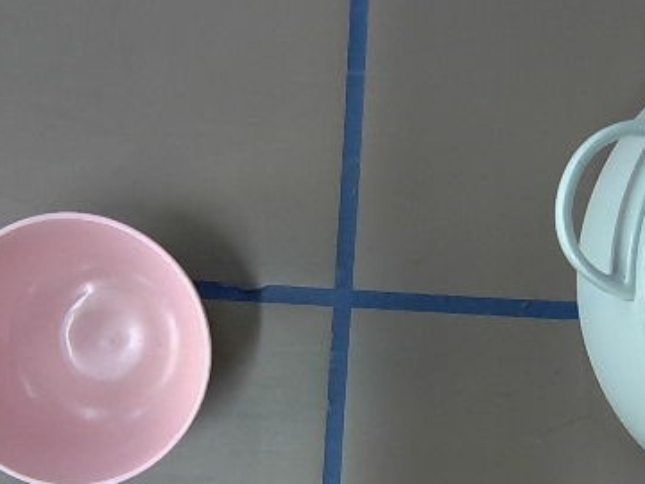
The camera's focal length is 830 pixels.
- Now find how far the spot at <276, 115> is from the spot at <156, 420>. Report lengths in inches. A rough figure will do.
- 7 inches
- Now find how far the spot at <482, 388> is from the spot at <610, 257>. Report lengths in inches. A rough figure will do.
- 5 inches
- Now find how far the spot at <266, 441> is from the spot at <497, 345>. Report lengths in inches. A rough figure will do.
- 5 inches
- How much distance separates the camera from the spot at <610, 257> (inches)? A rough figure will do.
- 14 inches
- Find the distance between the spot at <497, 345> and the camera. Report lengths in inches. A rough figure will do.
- 18 inches
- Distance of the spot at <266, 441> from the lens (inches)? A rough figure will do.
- 18 inches
